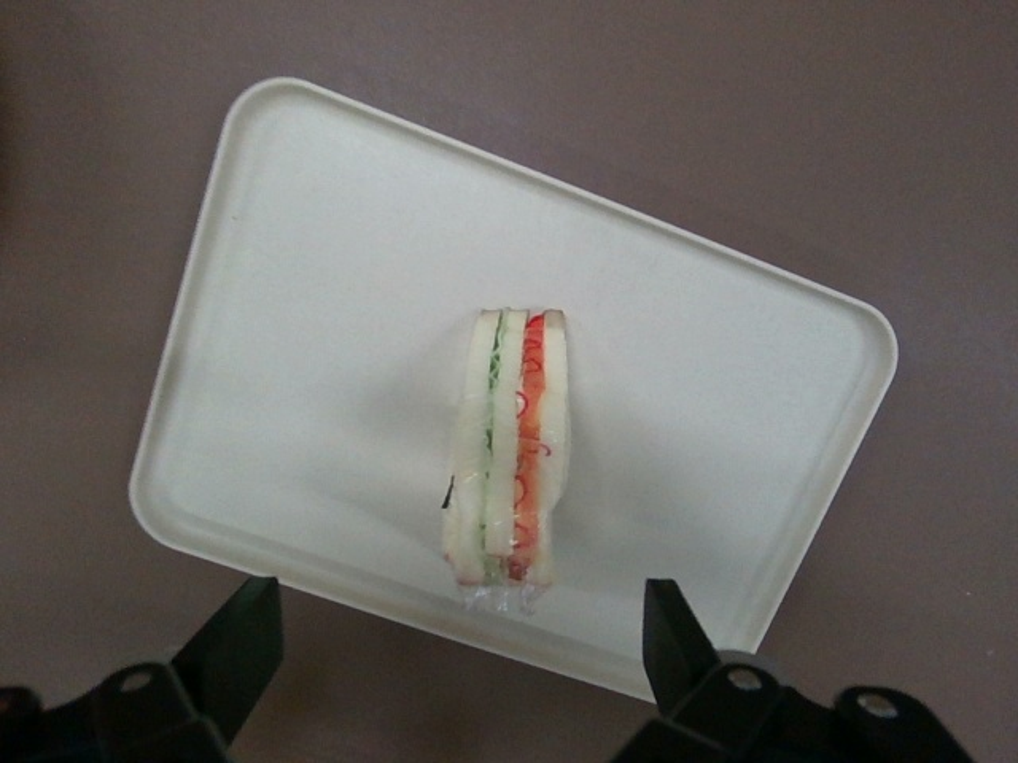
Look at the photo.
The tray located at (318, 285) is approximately 0.27 m in width.
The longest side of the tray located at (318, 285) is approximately 0.38 m.
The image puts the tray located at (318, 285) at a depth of 0.33 m.
